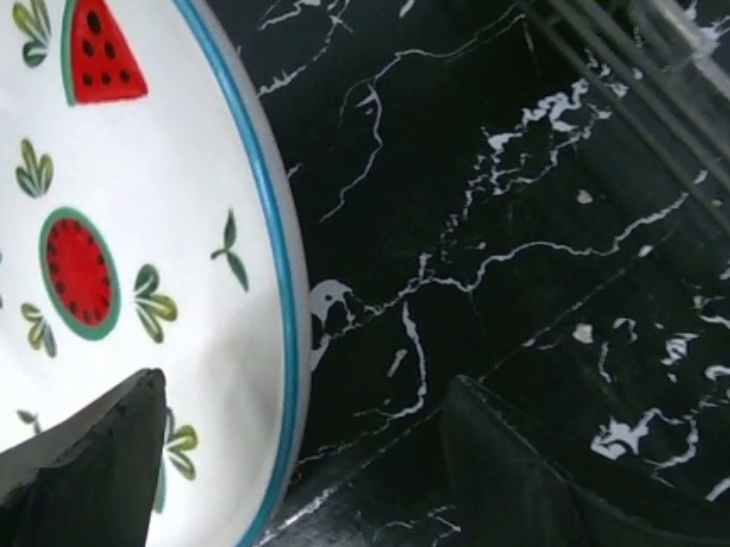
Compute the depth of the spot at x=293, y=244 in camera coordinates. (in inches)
5 inches
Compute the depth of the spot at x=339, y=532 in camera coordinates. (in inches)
9 inches
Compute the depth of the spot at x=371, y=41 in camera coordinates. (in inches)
11 inches
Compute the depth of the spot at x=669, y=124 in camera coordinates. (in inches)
9 inches
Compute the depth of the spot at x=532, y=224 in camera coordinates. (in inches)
10 inches
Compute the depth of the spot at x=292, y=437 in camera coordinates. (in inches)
5 inches
